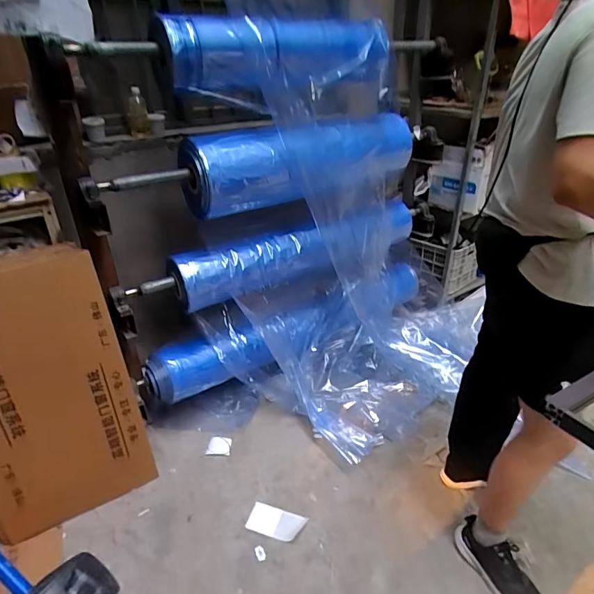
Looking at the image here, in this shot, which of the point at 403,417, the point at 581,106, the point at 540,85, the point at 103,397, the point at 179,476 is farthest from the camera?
the point at 403,417

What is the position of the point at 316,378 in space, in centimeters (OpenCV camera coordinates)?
(9.7, 39.7, 207.2)

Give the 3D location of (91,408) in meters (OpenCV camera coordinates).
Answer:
(-0.693, 0.376, 1.427)

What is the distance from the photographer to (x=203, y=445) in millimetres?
1753

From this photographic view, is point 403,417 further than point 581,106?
Yes

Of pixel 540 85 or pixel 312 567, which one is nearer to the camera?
pixel 540 85

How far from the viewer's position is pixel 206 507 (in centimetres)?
151.9

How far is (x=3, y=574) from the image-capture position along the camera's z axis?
9.78 inches

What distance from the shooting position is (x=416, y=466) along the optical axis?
169.4cm

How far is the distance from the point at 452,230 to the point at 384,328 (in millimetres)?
796

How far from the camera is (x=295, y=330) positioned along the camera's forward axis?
6.526 feet

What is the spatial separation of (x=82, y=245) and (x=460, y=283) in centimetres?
214.8

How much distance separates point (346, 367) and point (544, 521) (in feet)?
3.205

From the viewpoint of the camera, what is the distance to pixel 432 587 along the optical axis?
1301 mm

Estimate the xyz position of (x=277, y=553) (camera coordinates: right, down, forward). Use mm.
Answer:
(-63, 843, 1392)

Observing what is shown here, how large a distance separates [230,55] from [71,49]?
540mm

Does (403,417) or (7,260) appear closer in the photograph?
(7,260)

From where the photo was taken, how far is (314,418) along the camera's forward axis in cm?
181.3

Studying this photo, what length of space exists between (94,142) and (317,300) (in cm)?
115.5

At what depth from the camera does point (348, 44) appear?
169.2 cm

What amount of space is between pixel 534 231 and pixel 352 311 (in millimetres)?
1226

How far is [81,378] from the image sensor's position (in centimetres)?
138.2

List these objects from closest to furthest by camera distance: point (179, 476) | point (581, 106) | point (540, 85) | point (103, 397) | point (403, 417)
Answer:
1. point (581, 106)
2. point (540, 85)
3. point (103, 397)
4. point (179, 476)
5. point (403, 417)
